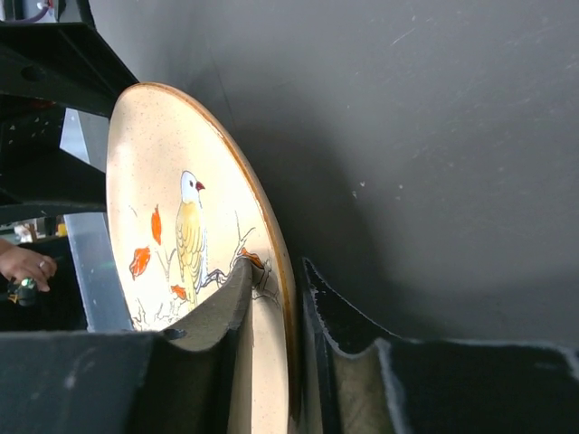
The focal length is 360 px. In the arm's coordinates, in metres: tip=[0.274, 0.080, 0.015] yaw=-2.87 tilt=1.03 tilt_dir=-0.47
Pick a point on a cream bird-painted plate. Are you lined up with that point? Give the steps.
Cream bird-painted plate: pixel (187, 205)
Going straight down, the gripper lands at: (293, 264)
Error right in the image ~ -0.068 m
Error up in the image ~ 0.017 m
Image right, in the arm's axes = (cos(yaw), sin(yaw)) = (cos(-2.87), sin(-2.87)) = (-0.963, -0.268)
Image up, in the arm's axes = (-sin(yaw), cos(yaw)) = (0.268, -0.963)
Move = error right * image right + error up * image up = -0.068 * (-0.963, -0.268) + 0.017 * (0.268, -0.963) = (0.070, 0.002) m
Goal = tip + move = (0.274, 0.080) + (0.070, 0.002) = (0.344, 0.082) m
Distance to move = sqrt(0.070**2 + 0.002**2) = 0.070 m
Lined up (within 0.02 m)? 0.070 >= 0.02, so no
